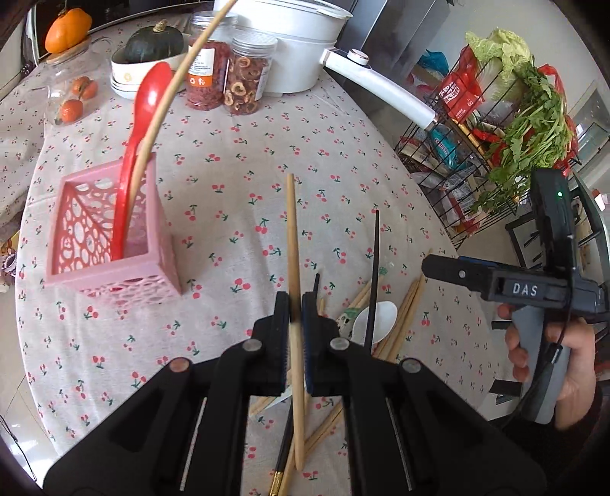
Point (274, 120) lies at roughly 0.317 m from the camera.
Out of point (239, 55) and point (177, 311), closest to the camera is point (177, 311).
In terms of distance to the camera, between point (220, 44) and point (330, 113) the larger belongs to point (330, 113).
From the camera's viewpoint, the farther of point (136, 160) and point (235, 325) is point (235, 325).
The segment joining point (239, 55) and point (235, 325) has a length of 0.302 m.
